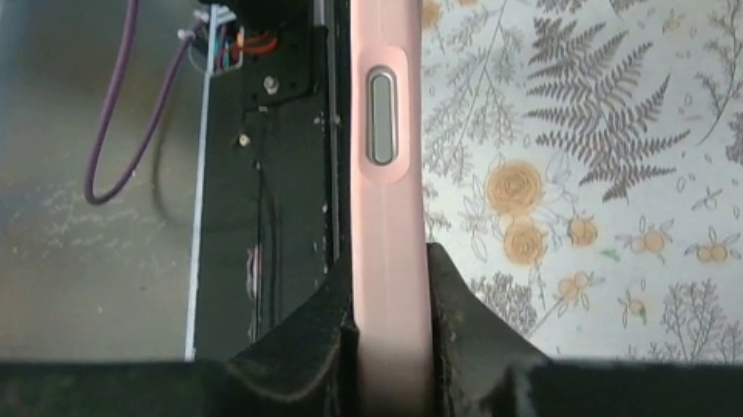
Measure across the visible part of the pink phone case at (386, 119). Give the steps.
Real size ~ 1.1 cm
Opposite edges: (352, 121), (418, 119)
Apparent size = sqrt((418 - 352)**2 + (121 - 119)**2) = 66 px
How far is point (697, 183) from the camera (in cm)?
38.0
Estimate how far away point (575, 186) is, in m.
0.410
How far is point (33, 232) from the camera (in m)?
0.598
